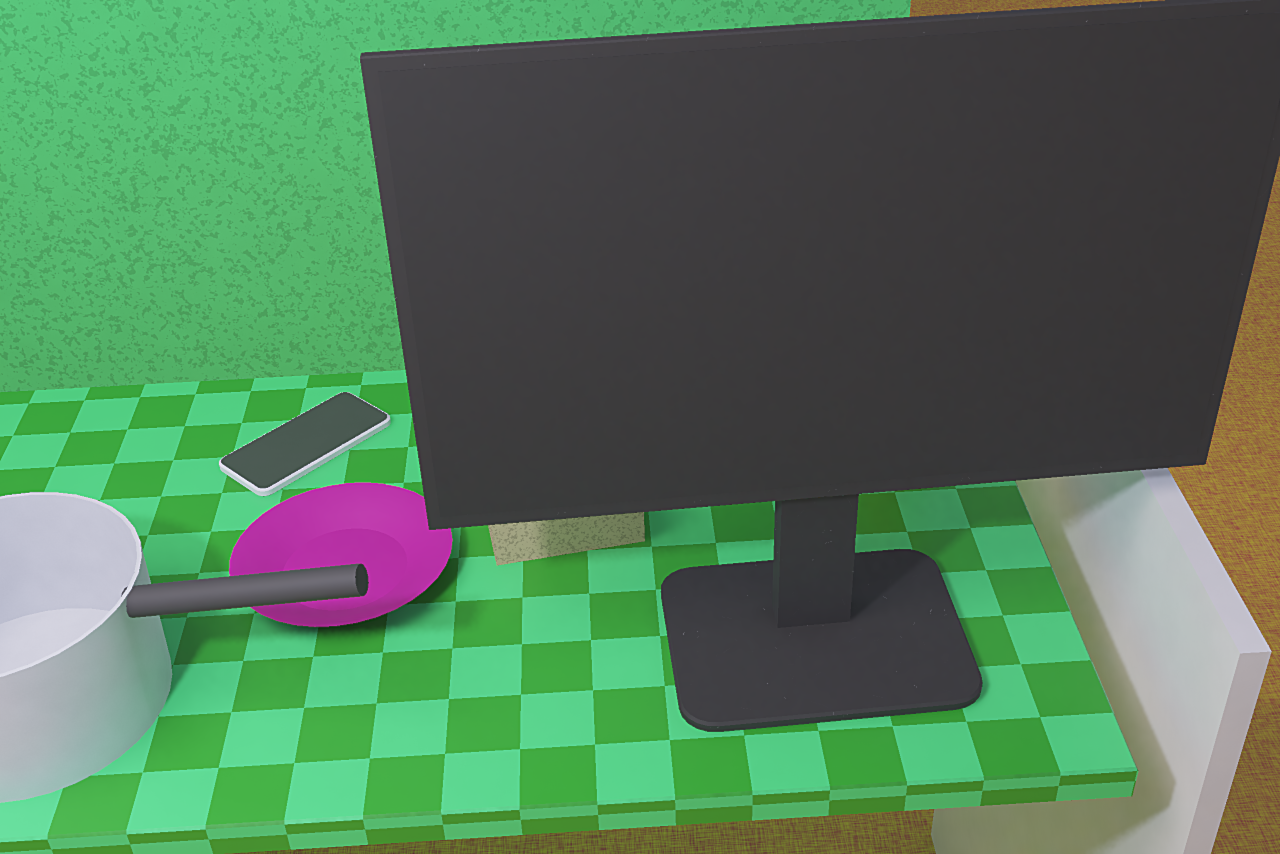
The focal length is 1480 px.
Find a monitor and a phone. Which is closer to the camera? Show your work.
Monitor: pixel (821, 296), depth: about 93.7 cm
Phone: pixel (304, 443), depth: about 132.9 cm
Comparison: 93.7 < 132.9
Answer: monitor
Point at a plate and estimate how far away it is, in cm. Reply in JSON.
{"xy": [346, 537], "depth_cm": 122.6}
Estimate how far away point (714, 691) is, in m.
1.06
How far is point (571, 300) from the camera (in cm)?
92.2
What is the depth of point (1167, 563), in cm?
104.6
